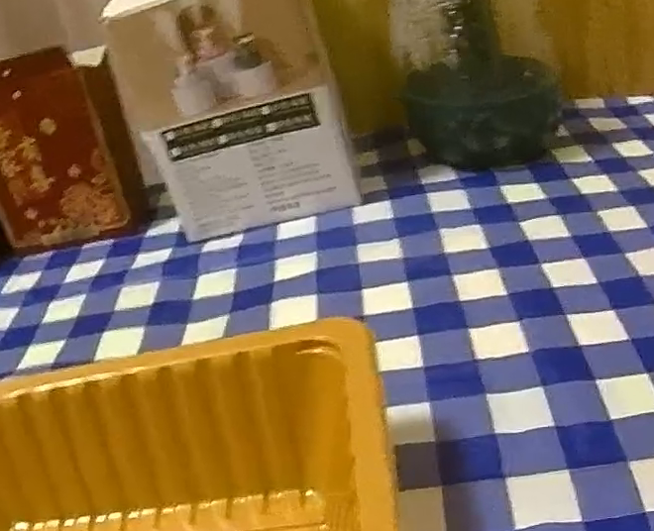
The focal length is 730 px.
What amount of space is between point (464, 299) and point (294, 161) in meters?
0.173

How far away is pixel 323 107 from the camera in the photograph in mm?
504

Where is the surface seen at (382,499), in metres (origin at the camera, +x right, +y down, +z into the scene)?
(0.018, 0.067, 0.207)

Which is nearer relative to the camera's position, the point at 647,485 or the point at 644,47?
the point at 647,485

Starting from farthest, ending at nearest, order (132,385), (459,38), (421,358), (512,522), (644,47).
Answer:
(644,47), (459,38), (421,358), (132,385), (512,522)

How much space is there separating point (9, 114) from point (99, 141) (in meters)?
0.073

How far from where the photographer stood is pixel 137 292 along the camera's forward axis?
0.495 meters

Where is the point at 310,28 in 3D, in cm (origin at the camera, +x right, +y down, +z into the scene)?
(-0.4, -15.9, 48.1)

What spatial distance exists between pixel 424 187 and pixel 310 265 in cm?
12.3

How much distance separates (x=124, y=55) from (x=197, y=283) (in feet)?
0.544

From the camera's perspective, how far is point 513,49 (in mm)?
516

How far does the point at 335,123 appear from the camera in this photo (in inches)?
20.12

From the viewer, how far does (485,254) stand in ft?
1.476

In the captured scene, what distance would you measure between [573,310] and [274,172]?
0.235 m

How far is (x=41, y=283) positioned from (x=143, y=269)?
0.087 meters

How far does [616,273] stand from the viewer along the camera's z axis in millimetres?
409

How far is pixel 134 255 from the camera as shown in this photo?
548mm

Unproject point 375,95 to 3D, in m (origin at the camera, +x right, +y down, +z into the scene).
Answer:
(0.046, -0.150, 0.644)

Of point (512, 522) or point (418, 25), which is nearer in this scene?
point (512, 522)

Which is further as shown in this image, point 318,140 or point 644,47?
point 644,47

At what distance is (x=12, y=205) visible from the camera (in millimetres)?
563

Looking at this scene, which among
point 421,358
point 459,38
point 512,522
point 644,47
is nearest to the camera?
point 512,522

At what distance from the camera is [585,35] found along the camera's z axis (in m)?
0.626
